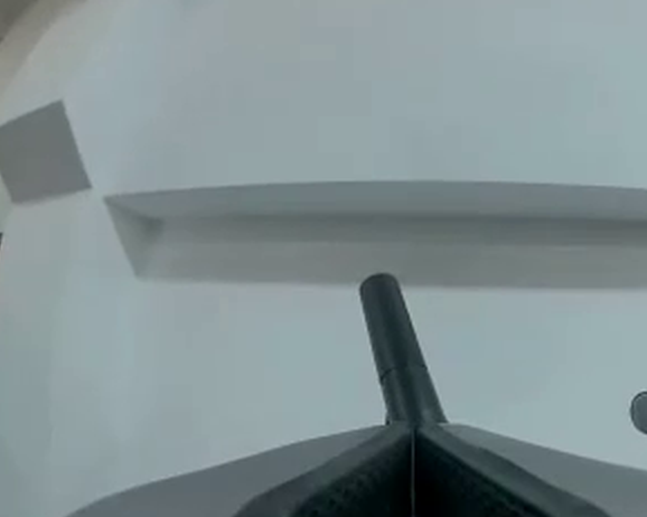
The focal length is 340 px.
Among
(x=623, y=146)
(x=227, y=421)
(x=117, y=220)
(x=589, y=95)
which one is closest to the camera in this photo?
(x=623, y=146)

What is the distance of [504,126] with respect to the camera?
1.683 feet

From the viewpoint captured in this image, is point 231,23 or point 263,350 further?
point 231,23

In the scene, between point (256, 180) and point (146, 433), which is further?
point (146, 433)

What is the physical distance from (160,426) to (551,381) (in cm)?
83.7

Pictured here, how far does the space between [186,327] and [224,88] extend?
1.766 ft

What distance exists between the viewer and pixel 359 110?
0.605m

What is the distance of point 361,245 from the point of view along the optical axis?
703mm

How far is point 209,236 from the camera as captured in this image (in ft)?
2.687

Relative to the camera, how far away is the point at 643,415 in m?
0.120

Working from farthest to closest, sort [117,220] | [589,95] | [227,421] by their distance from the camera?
[117,220] → [227,421] → [589,95]

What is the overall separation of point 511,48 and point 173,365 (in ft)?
3.307

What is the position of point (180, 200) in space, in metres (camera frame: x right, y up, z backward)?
(-0.308, 0.122, -0.724)

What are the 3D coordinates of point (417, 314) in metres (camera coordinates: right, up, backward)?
(0.178, -0.110, -0.628)

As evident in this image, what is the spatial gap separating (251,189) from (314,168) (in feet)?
0.434

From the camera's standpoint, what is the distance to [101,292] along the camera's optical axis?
744mm

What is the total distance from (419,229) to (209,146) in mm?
464

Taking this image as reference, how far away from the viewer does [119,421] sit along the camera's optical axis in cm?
74.4

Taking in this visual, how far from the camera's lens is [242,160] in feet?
2.120

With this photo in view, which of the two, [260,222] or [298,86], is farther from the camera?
[260,222]

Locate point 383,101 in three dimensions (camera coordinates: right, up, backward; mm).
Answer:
(104, 297, -597)

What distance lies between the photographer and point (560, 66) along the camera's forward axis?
0.517 meters

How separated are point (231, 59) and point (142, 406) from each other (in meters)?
0.831
